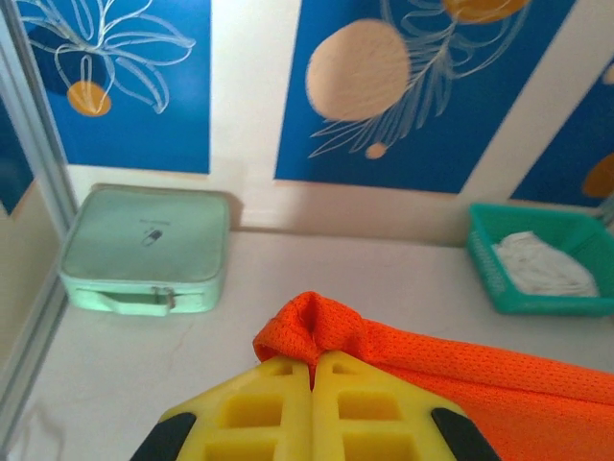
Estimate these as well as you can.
<question>How far back from the lens is the surface at 53,163 (inches)? Use a full sentence.</question>
<answer>Measured from the camera, the surface at 53,163 is 25.5 inches away.</answer>
<question>Distance of the surface at 567,51 from the lens (inches)? Use a full sentence.</question>
<answer>The surface at 567,51 appears at a camera distance of 24.6 inches.</answer>
<question>Please report the distance between the lens and the surface at 535,203. Use inches. Use a full sentence.</question>
<answer>The surface at 535,203 appears at a camera distance of 34.5 inches.</answer>
